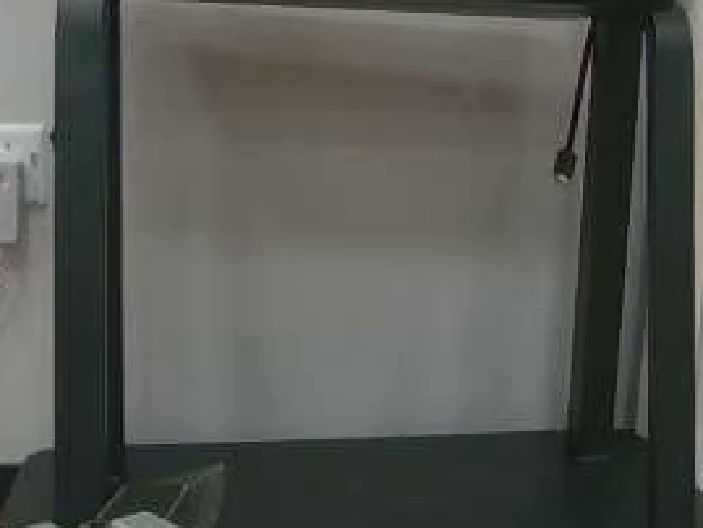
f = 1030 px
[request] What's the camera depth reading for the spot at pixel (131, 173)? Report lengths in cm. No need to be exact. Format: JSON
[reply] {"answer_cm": 112}
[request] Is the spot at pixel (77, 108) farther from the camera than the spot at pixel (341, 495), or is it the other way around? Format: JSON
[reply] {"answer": "spot at pixel (341, 495)"}
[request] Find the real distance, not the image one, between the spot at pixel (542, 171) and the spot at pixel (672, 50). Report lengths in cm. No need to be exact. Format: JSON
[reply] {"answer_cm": 31}
